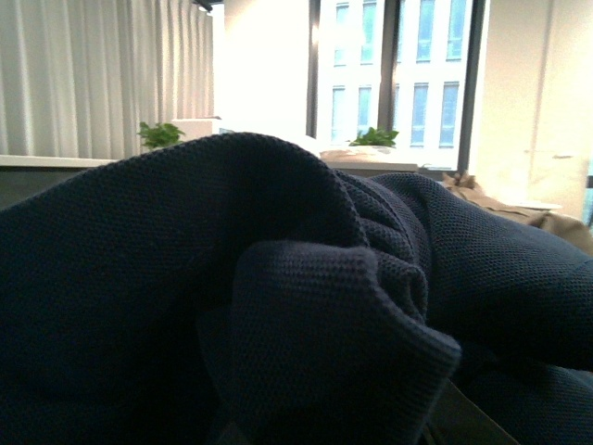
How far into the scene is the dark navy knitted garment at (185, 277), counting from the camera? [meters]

0.064m

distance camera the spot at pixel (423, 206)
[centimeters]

8.6cm

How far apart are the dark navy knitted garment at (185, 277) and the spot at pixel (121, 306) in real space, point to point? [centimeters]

1.2cm

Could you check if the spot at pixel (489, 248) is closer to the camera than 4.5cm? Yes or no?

no

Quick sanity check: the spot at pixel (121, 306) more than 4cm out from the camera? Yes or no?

yes

